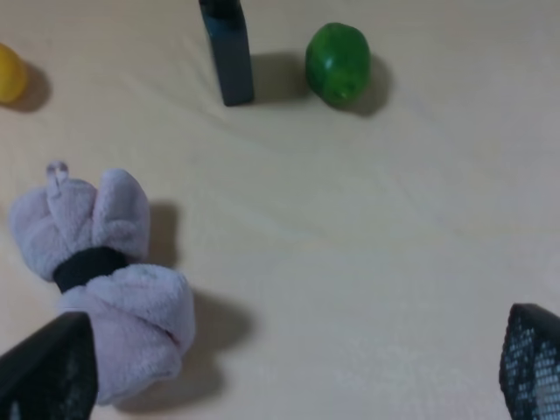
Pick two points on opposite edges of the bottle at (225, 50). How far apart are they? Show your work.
True span ≈ 3.4 cm
Edges: (211, 54), (248, 46)
Span in the image = sqrt((248 - 211)^2 + (54 - 46)^2) = 38 px
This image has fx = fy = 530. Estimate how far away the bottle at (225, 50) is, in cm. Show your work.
Distance = focal length * true span / span in the image = 530 * 3.4 / 38 = 47.4 cm
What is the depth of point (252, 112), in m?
0.536
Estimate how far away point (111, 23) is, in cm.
59.4
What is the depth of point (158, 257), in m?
0.473
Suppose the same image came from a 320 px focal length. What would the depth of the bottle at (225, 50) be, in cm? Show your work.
Distance = focal length * true span / span in the image = 320 * 3.4 / 38 = 28.6 cm
